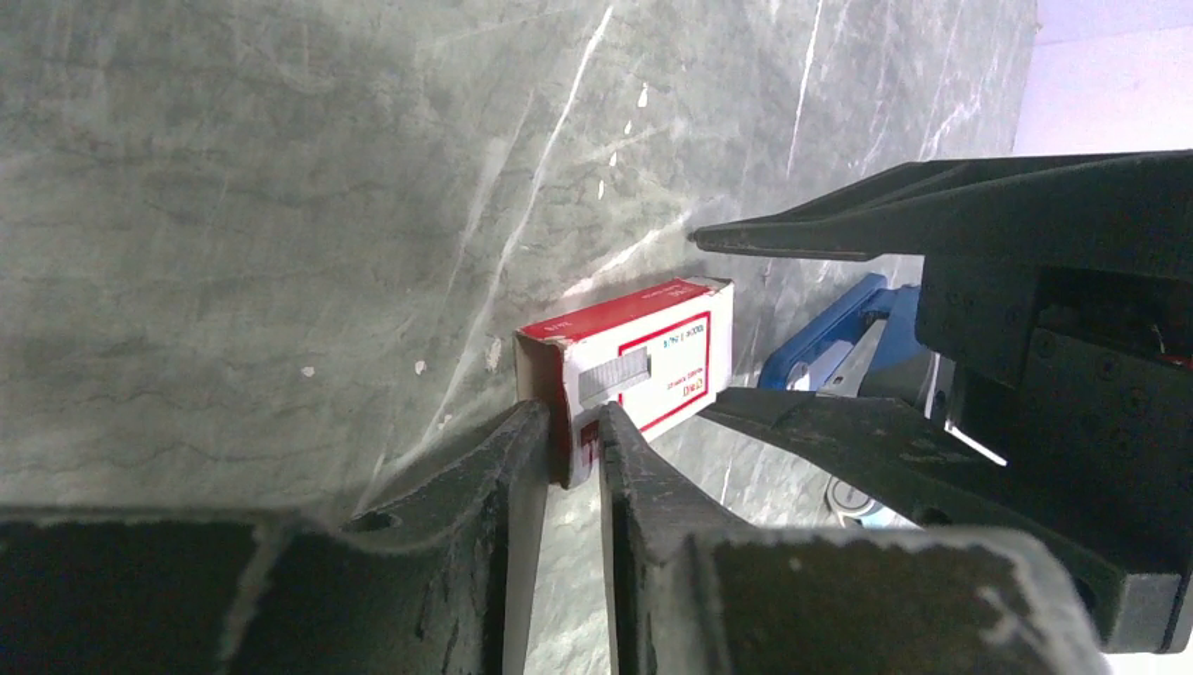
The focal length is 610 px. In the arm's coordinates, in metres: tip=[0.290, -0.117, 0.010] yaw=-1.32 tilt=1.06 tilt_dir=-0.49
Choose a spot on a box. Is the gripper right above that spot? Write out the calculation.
Box: pixel (635, 352)
Spot straight below the gripper: (569, 412)
Error right in the image ≈ 0.018 m
Error up in the image ≈ 0.013 m
Image right, in the arm's axes = (cos(yaw), sin(yaw)) = (cos(-1.32), sin(-1.32)) = (0.248, -0.969)
Image up, in the arm's axes = (-sin(yaw), cos(yaw)) = (0.969, 0.248)
Move = error right × image right + error up × image up = 0.018 × (0.248, -0.969) + 0.013 × (0.969, 0.248) = (0.017, -0.014) m
Goal = tip + move = (0.290, -0.117) + (0.017, -0.014) = (0.307, -0.131) m
Distance to move = √(0.017² + (-0.014)²) = 0.022 m
Lined up (within 0.02 m)? 0.022 ≥ 0.02, so no
